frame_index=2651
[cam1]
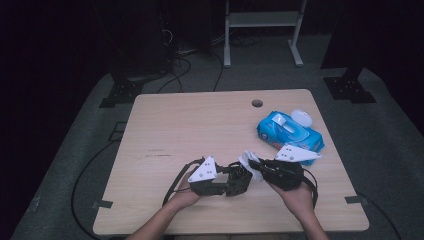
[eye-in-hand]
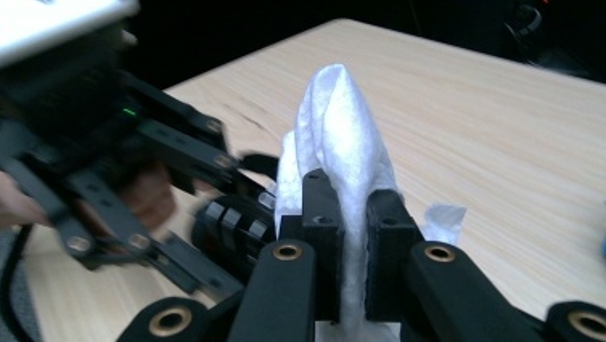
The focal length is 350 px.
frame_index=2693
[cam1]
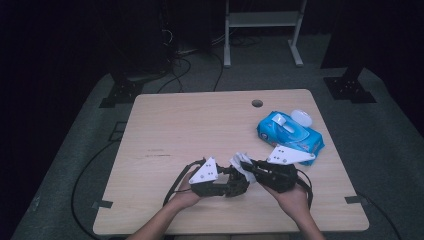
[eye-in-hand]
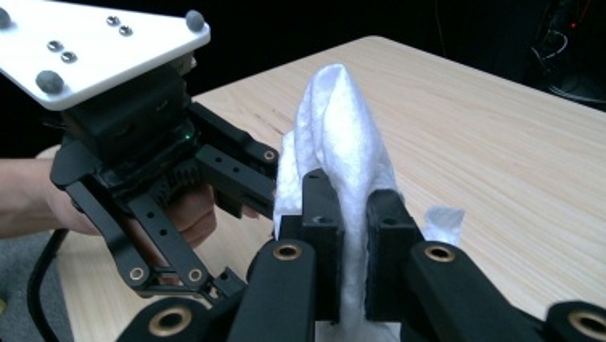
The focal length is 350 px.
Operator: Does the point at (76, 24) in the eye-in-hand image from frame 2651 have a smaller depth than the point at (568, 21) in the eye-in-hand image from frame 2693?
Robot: Yes.
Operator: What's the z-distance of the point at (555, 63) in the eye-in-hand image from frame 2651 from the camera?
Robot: Approximately 150.0 cm.
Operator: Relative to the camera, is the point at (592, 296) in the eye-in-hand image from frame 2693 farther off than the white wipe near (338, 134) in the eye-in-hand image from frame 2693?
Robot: Yes.
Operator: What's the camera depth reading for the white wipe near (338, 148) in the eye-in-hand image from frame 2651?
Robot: Approximately 9.3 cm.
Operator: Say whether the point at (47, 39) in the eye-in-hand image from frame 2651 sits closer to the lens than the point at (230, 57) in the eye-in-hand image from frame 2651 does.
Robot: Yes.
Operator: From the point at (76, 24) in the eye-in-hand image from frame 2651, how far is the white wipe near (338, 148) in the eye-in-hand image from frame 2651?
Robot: Approximately 10.4 cm.
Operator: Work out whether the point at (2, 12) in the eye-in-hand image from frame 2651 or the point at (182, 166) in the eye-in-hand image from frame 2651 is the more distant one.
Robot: The point at (182, 166) in the eye-in-hand image from frame 2651.
